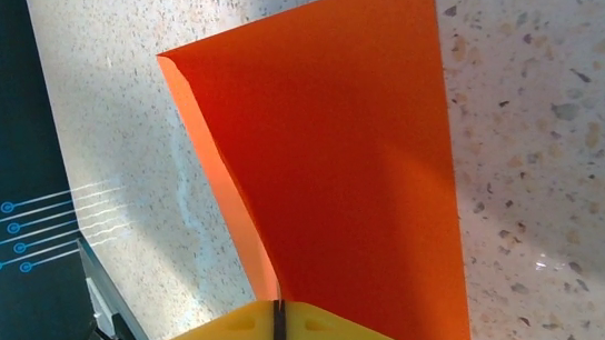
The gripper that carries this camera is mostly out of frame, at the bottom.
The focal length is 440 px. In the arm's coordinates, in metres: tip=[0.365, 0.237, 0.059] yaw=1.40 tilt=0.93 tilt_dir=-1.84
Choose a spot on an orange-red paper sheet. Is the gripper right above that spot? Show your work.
Orange-red paper sheet: at (341, 69)
Where the gripper would land: (424, 247)
Gap right in the image ≈ -0.025 m
Gap up in the image ≈ 0.046 m
Image right, in the arm's axes = (cos(yaw), sin(yaw)) = (cos(1.40), sin(1.40)) = (0.170, 0.985)
Image up, in the arm's axes = (-sin(yaw), cos(yaw)) = (-0.985, 0.170)
Move = gap right · image right + gap up · image up = -0.025 · (0.170, 0.985) + 0.046 · (-0.985, 0.170) = (-0.050, -0.017) m
New position = tip + move = (0.365, 0.237) + (-0.050, -0.017) = (0.315, 0.220) m
Length of the move = √((-0.050)² + (-0.017)²) = 0.053 m
Lined up (within 0.02 m)? 0.053 ≥ 0.02, so no
